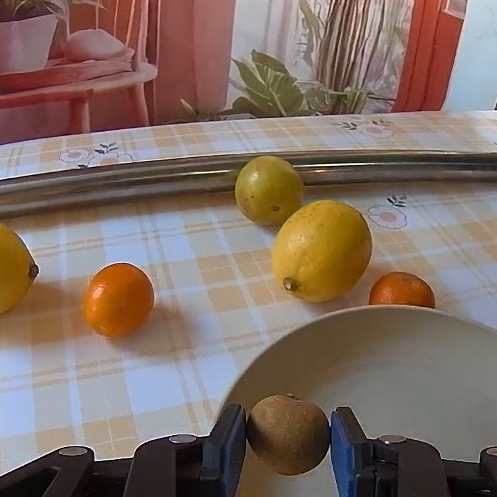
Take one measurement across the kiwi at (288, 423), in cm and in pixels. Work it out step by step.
Real span: about 2.4 cm
Endpoints: (288, 395), (288, 475)
Apparent span = 475 - 395 = 80 px
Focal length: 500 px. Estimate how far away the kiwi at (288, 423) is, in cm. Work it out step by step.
Distance from the camera = focal length * real span / apparent span = 500 * 2.4 / 80 = 15.0 cm
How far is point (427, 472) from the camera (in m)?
0.088
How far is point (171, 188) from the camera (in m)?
0.345
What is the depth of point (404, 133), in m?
0.505
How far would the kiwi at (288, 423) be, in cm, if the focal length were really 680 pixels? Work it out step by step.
Distance from the camera = focal length * real span / apparent span = 680 * 2.4 / 80 = 20.4 cm
